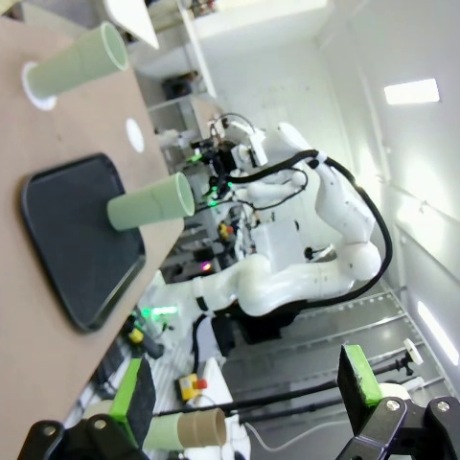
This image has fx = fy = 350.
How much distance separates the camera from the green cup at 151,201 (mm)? I'd estimate 650 mm.
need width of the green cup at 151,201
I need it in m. Something like 0.071 m.
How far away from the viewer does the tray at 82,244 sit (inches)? 22.4 in from the camera.
